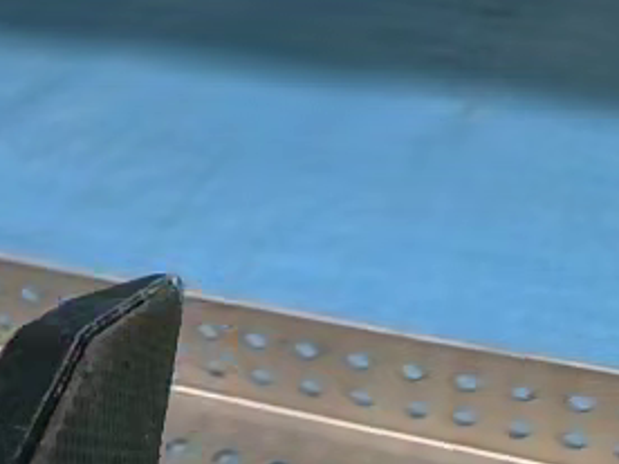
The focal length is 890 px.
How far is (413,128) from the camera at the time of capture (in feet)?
1.13

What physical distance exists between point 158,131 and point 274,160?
5.4 cm

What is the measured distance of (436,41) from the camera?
403 millimetres

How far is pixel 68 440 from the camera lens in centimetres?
7.1

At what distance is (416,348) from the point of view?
22.4 centimetres

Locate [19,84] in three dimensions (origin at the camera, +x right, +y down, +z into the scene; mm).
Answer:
(-127, -65, 400)

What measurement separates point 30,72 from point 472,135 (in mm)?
205

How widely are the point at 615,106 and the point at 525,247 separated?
0.10m

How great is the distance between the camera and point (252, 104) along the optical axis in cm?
36.9

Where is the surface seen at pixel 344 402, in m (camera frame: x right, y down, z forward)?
(0.010, 0.045, 0.234)

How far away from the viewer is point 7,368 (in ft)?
0.25

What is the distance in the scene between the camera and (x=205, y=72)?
0.39 m

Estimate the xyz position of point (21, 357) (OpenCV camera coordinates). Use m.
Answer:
(-0.024, 0.011, 0.077)

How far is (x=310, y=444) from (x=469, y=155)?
0.14 m

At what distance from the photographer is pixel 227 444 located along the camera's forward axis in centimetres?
23.4

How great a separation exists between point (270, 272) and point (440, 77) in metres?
0.14

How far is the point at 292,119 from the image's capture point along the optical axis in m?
0.36
